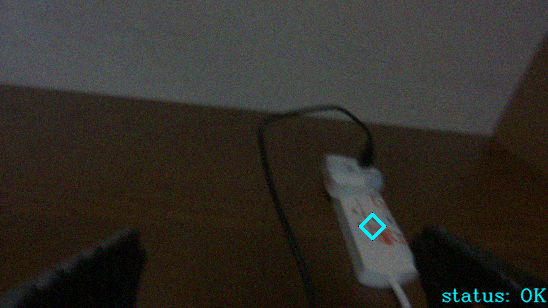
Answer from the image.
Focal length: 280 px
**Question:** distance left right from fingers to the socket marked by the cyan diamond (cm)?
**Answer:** Roughly 11.5 centimetres to the right.

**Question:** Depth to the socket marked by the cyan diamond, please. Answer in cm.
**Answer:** Somewhere near 31.6 centimetres.

